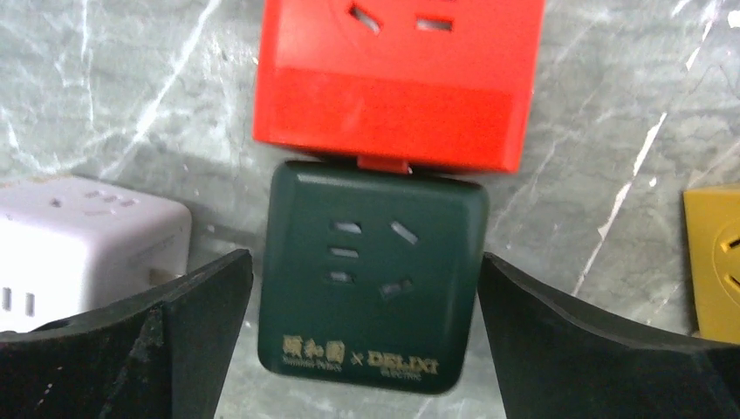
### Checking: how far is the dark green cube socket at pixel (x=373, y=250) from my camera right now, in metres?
0.093 m

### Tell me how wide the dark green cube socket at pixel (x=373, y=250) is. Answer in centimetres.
5.4 cm

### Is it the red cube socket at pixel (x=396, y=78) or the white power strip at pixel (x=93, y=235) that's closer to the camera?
the red cube socket

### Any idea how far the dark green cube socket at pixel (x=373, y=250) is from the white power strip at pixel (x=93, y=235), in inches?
3.1 in

